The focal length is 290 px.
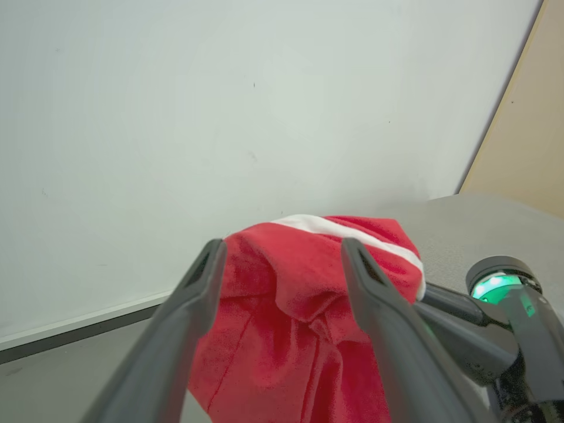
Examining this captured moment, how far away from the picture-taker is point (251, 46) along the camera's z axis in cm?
61.1

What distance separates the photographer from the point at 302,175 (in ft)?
2.828

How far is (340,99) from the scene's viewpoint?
0.820 meters

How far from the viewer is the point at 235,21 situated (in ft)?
1.875

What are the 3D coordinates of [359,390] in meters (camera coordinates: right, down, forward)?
(0.038, 0.087, 0.133)

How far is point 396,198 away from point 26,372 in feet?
4.376

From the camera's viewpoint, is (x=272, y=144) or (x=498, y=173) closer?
(x=272, y=144)

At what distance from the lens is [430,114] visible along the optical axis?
3.729 ft

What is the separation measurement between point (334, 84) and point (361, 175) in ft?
1.169

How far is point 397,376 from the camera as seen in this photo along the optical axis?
0.204 ft

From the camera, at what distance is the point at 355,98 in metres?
0.854

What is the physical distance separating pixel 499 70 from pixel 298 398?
1715mm

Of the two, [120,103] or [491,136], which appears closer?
[120,103]

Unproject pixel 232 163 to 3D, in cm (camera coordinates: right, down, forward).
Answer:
(-12.1, -11.7, 70.1)

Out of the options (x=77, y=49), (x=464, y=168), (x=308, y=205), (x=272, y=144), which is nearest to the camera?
(x=77, y=49)

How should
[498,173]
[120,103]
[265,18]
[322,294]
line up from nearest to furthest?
[322,294]
[120,103]
[265,18]
[498,173]

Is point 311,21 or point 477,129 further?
point 477,129

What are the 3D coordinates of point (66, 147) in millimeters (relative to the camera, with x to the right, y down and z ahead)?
(-375, -112, 484)

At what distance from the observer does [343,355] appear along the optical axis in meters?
0.134

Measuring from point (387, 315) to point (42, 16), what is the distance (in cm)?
59.1

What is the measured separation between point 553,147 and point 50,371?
1784mm

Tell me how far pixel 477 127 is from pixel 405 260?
1670 millimetres

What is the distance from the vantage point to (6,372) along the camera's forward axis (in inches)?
21.60
